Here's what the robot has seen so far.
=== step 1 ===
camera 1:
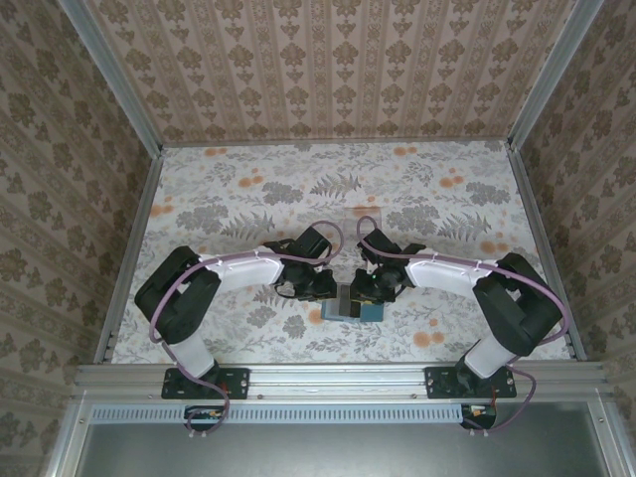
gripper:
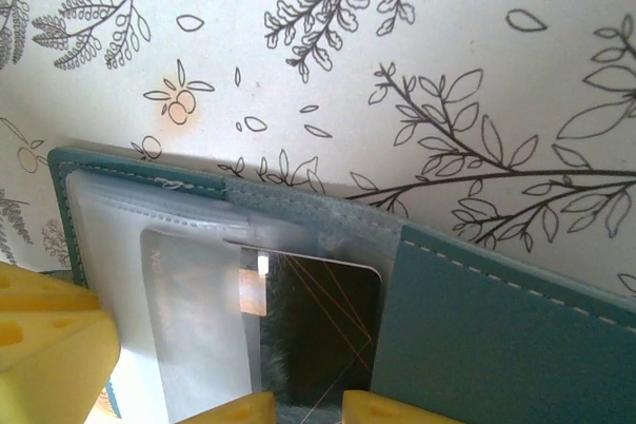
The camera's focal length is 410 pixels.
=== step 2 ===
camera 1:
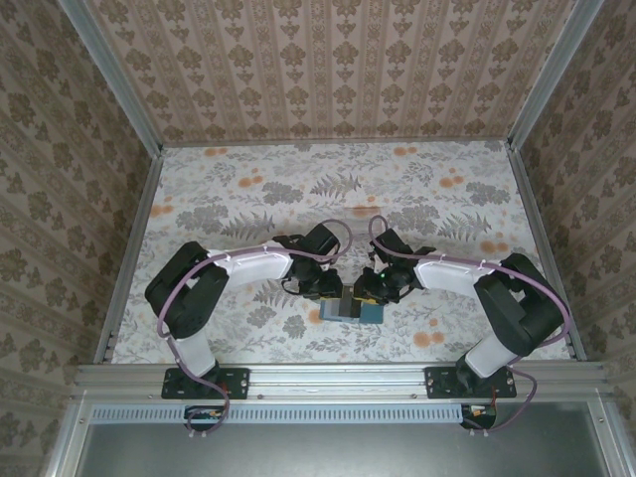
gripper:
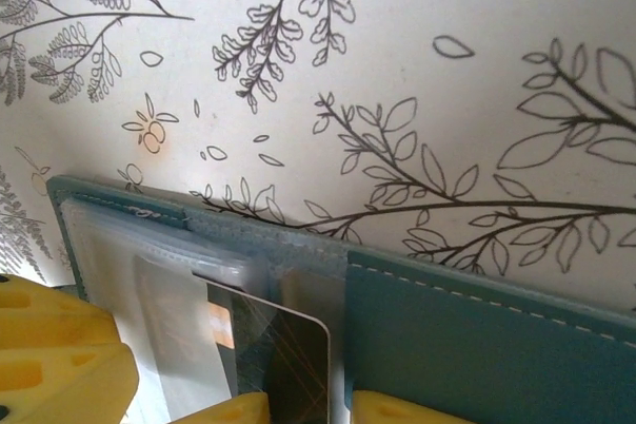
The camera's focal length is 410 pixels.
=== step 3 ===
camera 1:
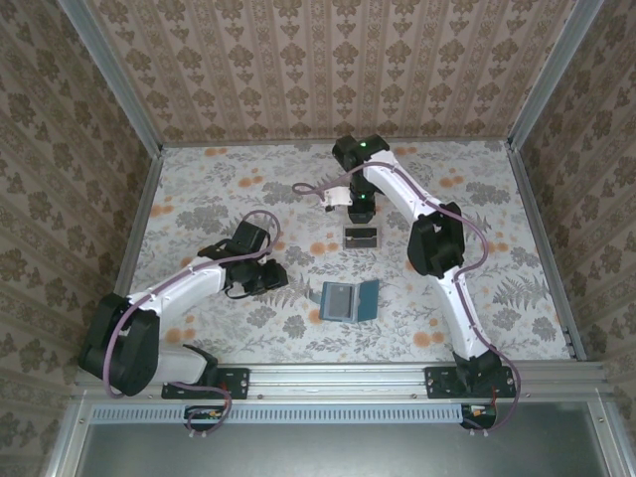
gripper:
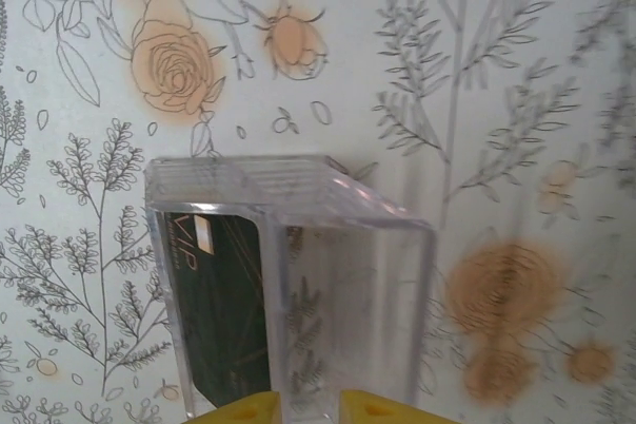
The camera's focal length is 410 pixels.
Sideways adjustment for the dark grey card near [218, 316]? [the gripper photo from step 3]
left 3 cm
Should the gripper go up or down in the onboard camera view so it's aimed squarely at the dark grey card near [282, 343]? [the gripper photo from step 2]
up
